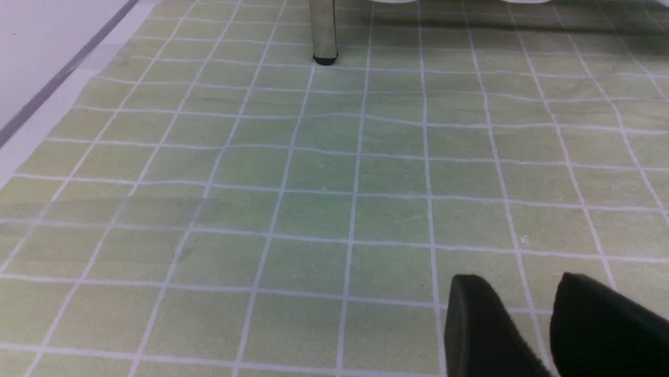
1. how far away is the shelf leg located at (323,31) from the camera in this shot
Approximately 16.0 inches.
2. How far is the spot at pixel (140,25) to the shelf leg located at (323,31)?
Approximately 8.2 inches.
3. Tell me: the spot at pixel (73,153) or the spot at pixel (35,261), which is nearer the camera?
The spot at pixel (35,261).
